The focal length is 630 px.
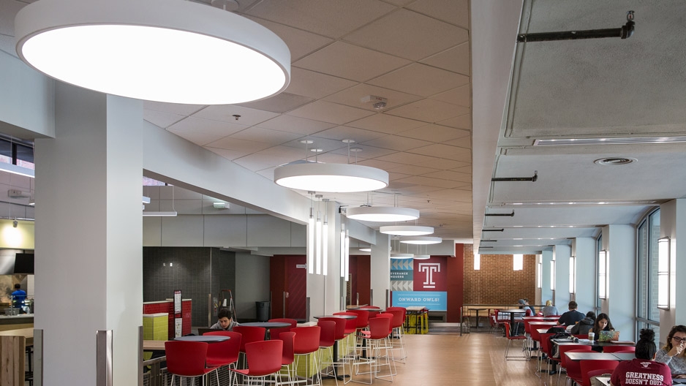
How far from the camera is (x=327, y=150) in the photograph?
6.64 meters

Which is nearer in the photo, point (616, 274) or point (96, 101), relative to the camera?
point (96, 101)

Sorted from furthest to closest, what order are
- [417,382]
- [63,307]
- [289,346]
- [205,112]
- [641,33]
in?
[417,382], [289,346], [205,112], [63,307], [641,33]

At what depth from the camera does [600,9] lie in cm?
251

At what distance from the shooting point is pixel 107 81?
285 cm

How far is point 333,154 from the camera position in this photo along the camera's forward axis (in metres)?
6.84

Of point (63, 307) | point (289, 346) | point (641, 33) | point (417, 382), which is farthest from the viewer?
point (417, 382)

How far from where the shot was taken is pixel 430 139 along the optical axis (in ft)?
19.5

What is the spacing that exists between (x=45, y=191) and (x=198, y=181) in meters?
2.10

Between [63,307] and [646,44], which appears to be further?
[63,307]

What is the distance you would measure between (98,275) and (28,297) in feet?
34.7

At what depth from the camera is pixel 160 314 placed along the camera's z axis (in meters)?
8.46

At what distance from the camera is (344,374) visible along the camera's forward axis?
8984 millimetres

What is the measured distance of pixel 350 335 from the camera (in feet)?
36.4

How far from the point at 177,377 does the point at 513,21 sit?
5.49m

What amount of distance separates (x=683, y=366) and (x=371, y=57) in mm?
4209

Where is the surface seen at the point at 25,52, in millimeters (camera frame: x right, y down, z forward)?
(-1293, -573, 2564)

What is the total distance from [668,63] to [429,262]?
22436 mm

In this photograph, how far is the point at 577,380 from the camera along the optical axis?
6371mm

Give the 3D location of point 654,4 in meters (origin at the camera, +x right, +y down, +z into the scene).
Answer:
(1.20, -0.72, 2.42)

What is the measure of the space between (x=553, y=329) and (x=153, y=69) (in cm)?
834

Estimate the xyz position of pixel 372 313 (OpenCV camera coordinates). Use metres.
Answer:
(0.59, 2.39, 12.52)

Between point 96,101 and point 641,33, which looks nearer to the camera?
point 641,33
